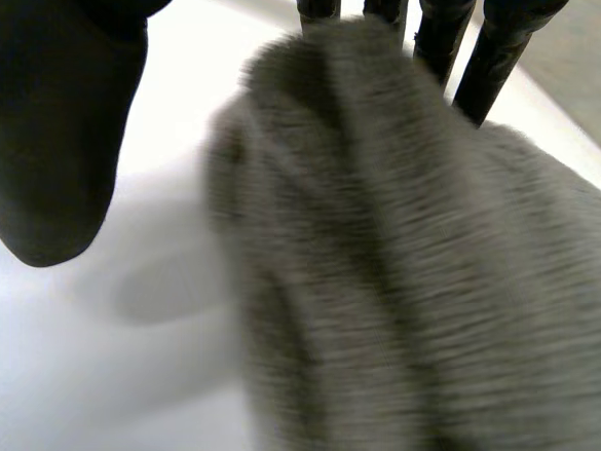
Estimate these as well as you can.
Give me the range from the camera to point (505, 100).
59.6 centimeters

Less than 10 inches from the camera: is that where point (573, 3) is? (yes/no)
no

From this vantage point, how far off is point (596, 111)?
61.5 centimeters

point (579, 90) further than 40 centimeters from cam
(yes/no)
yes

